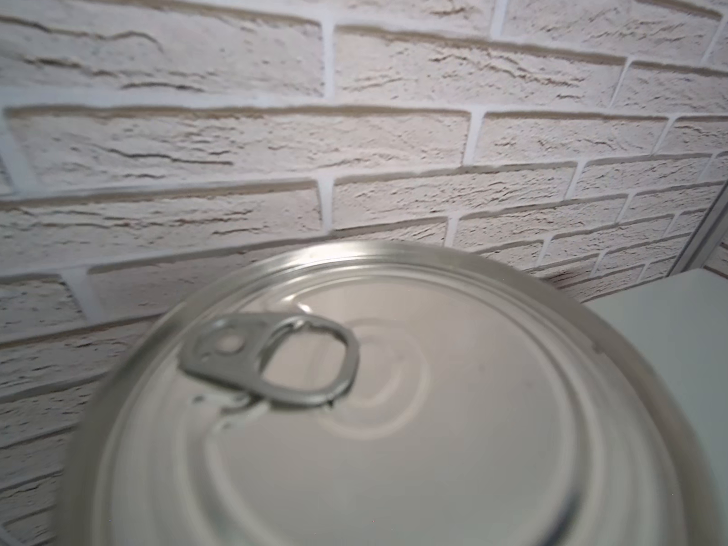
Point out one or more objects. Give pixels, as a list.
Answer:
- blue can (380, 401)

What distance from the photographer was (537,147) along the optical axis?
31.5cm

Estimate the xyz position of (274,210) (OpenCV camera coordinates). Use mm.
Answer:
(-70, -45, 251)

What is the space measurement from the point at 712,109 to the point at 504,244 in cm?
34.0

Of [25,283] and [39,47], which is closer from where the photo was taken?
[39,47]

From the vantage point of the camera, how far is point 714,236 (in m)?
0.532

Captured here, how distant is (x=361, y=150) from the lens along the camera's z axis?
25.0 centimetres

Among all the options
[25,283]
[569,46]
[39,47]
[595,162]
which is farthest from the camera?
[595,162]

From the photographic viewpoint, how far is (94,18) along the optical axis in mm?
168

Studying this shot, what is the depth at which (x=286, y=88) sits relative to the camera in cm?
21.2

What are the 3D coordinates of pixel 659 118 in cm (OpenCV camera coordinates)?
(36.4, -17.7, 36.2)

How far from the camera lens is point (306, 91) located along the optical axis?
0.216m

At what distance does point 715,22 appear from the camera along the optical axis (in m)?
0.317

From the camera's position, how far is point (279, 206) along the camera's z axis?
25.0 cm

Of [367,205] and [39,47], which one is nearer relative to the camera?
[39,47]

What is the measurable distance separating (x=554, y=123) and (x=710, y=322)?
8.79 inches

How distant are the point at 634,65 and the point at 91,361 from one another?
0.566 m

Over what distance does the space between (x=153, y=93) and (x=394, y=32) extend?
0.513ft
